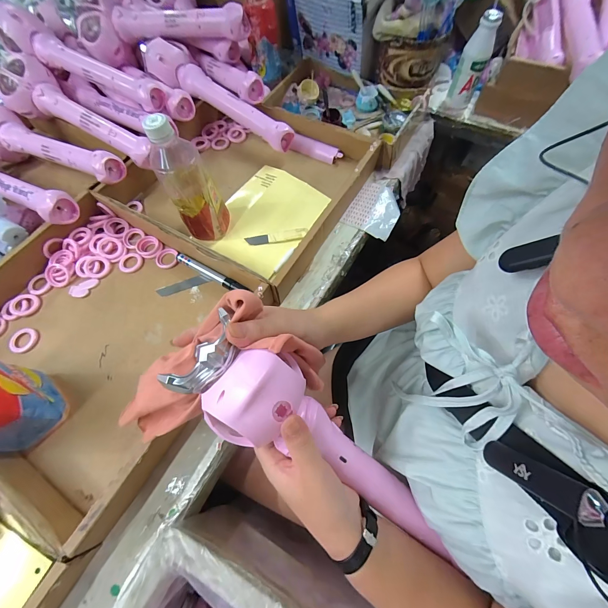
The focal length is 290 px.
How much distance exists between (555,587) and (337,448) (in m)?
0.15

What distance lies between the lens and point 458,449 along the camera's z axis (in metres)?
0.23

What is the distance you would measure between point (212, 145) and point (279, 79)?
0.21m

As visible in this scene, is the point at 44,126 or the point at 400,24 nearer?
the point at 400,24

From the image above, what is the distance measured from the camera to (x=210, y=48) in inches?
22.13

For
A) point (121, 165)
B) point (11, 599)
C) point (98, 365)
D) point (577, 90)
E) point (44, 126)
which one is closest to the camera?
point (577, 90)

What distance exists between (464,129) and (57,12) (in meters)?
0.83

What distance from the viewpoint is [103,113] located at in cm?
53.7

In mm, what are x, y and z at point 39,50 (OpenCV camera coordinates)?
(-482, -463, 520)

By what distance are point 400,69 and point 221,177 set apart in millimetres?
429

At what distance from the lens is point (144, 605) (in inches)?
10.73

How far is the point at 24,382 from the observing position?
33.4 centimetres

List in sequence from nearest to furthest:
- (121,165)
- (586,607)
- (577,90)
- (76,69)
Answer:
(586,607)
(577,90)
(121,165)
(76,69)

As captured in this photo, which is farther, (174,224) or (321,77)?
(321,77)

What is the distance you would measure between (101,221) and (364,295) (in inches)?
18.07

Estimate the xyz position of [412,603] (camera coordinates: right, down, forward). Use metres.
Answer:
(0.090, 0.249, 0.237)

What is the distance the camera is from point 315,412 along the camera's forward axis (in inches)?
10.08

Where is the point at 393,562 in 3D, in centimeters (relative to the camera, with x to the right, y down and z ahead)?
(7.6, 21.9, 24.2)

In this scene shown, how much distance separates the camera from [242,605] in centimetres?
27.1

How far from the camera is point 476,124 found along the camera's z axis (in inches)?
23.53

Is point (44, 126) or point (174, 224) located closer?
point (174, 224)

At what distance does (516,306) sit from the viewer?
208 mm

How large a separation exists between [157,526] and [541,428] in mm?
384
